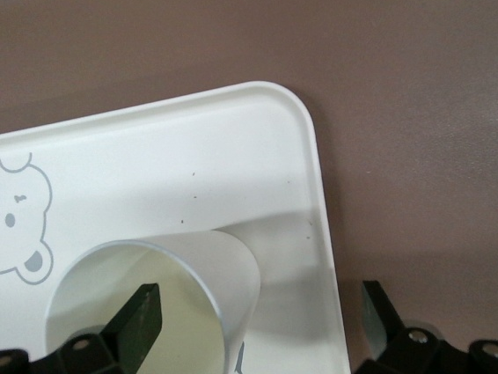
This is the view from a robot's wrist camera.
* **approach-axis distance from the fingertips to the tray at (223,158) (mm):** 48
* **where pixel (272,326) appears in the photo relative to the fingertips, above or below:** below
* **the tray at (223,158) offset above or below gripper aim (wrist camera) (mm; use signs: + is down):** -58
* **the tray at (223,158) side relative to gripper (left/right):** left
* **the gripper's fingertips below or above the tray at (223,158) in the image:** below
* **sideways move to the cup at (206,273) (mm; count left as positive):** 20
